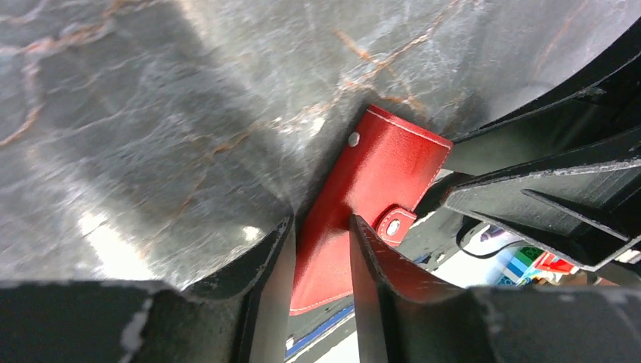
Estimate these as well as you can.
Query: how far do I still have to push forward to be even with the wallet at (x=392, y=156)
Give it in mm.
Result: Still 19 mm.
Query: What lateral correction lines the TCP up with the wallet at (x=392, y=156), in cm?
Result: Maybe 3.1 cm right.
